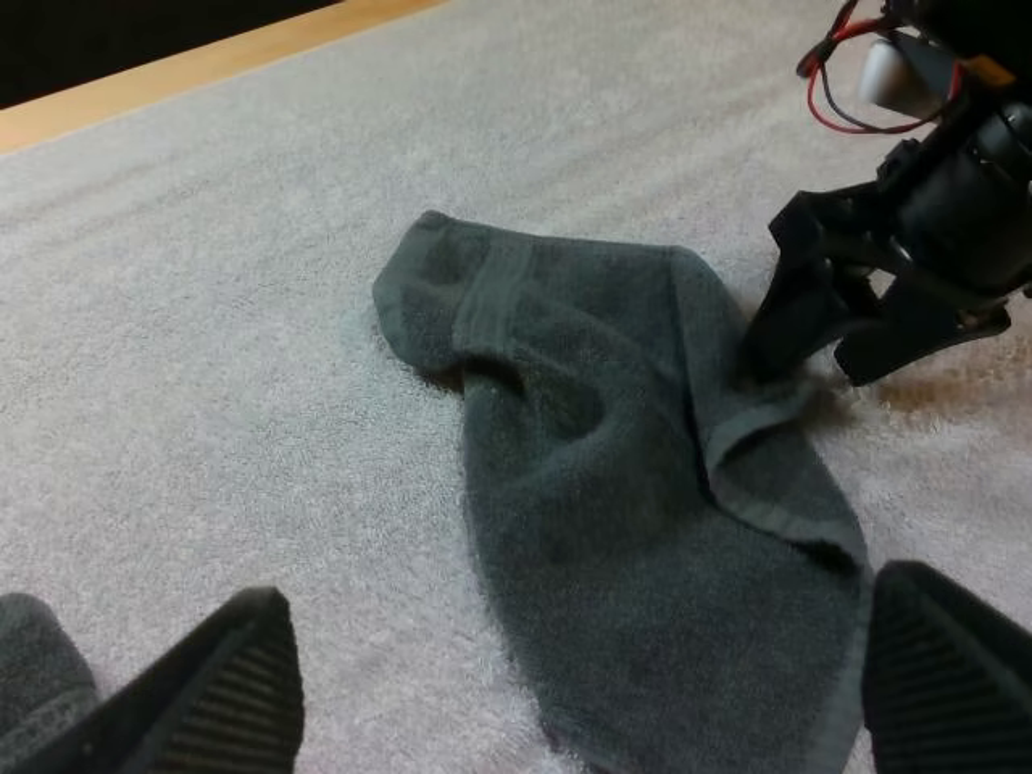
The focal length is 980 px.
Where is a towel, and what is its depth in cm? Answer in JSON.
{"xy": [668, 540], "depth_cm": 41.1}
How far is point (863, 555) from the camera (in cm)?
40.4
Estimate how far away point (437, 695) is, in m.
0.368
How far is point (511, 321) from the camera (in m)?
0.477
